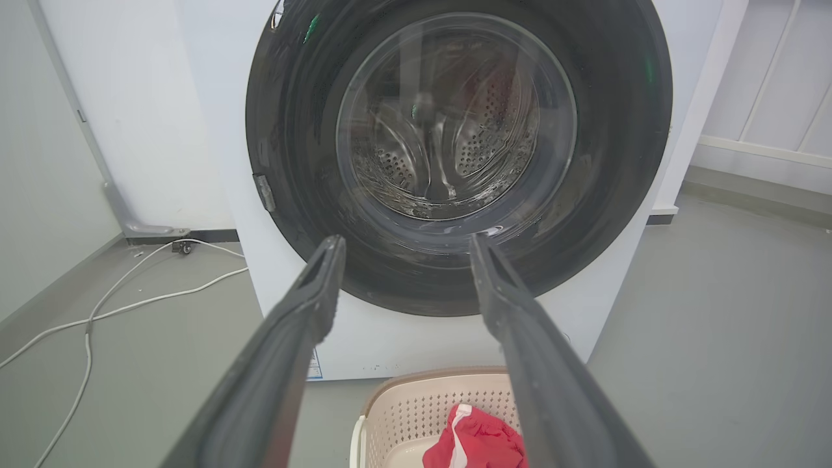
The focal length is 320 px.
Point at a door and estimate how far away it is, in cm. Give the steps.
Location: (624, 143)
Edges: (250, 158), (661, 158)
Size in pixels = 661 - 250 = 411 px
Actual size ~ 49.1 cm
Distance = focal length * actual size / size in pixels = 320 * 49.1 / 411 = 38.2 cm
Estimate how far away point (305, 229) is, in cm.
41.9
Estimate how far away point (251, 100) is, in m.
0.342
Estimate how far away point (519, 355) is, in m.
0.061
